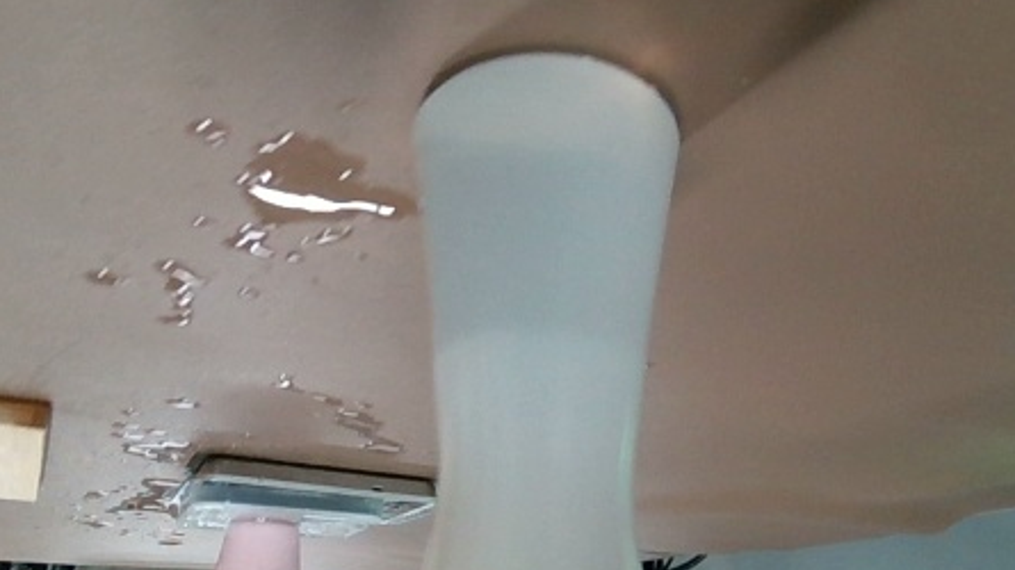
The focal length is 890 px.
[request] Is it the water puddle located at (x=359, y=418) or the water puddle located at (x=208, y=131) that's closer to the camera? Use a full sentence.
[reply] Between the water puddle located at (x=208, y=131) and the water puddle located at (x=359, y=418), the nearer to the camera turns out to be the water puddle located at (x=208, y=131).
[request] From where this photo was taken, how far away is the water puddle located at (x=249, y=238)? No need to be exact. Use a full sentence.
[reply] From the lens, the water puddle located at (x=249, y=238) is about 31cm away.
